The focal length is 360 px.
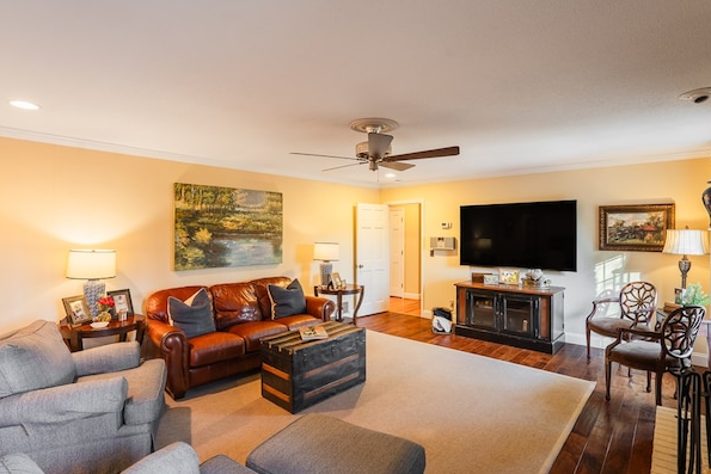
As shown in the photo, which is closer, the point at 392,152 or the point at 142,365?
the point at 142,365

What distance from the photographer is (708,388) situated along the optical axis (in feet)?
4.96

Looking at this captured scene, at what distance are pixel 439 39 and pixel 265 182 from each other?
3.92 meters

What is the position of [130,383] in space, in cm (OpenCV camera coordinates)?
(-157, 103, 257)

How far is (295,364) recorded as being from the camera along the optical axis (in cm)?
305

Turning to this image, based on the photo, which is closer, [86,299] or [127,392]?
[127,392]

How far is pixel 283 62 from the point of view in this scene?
80.1 inches

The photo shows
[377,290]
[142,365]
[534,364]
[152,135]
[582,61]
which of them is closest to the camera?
[582,61]

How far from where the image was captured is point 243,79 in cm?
225

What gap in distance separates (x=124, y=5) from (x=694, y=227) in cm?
550

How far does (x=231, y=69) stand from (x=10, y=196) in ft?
9.42

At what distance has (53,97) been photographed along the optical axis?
259 centimetres

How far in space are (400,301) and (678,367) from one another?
5451 millimetres

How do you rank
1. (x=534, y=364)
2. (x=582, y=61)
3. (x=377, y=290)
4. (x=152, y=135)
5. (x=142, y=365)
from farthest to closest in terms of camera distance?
1. (x=377, y=290)
2. (x=534, y=364)
3. (x=152, y=135)
4. (x=142, y=365)
5. (x=582, y=61)

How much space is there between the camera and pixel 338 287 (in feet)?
18.0

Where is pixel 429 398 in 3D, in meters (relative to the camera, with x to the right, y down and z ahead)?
(0.68, 1.48, 3.35)

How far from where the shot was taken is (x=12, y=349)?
2.23 metres

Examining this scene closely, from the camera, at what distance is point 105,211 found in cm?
397

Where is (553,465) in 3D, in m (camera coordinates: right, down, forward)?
(1.30, 1.50, 2.38)

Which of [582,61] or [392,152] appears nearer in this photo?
[582,61]

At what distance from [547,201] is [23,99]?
18.6 feet

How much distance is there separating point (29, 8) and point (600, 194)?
18.2 feet

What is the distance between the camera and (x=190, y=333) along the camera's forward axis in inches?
145
